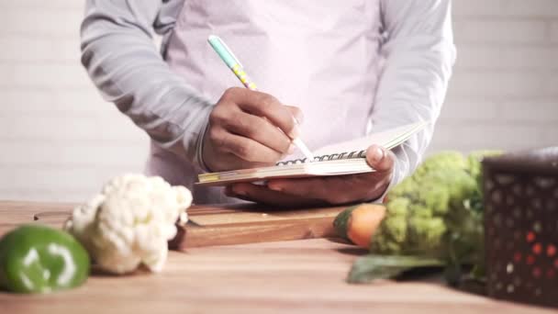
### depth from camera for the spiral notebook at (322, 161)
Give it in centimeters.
about 101cm

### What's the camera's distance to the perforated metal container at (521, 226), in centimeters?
about 72cm

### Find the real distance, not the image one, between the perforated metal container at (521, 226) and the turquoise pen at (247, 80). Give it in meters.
about 0.45m

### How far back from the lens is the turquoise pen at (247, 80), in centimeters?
about 111cm

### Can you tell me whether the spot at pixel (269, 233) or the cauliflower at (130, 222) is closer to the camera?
the cauliflower at (130, 222)

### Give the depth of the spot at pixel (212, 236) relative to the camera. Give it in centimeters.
about 93cm

